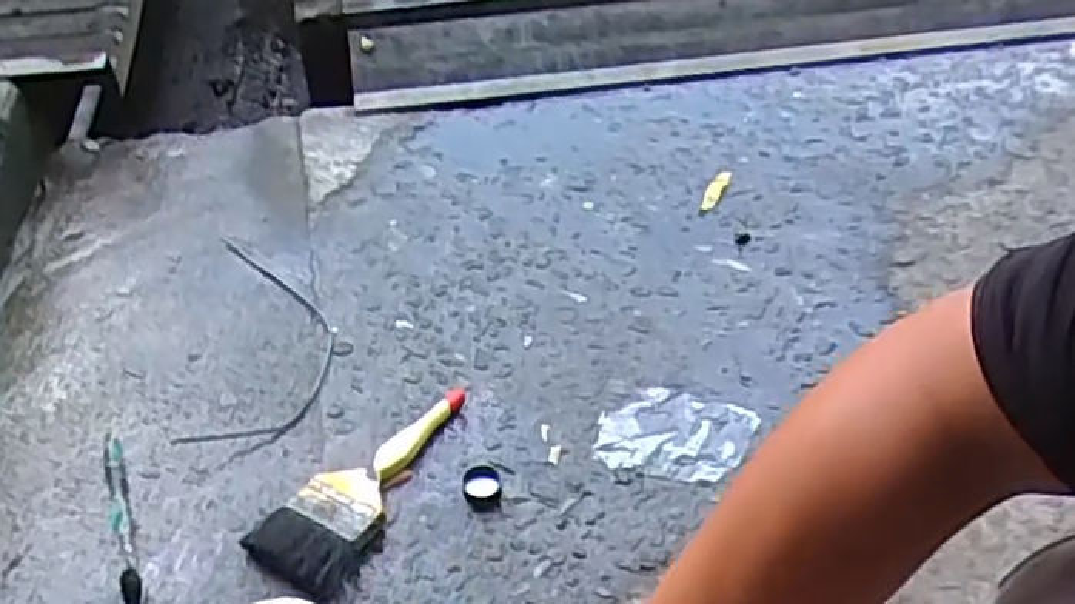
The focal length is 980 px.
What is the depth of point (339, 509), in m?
0.74
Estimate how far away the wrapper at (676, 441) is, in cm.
79.1
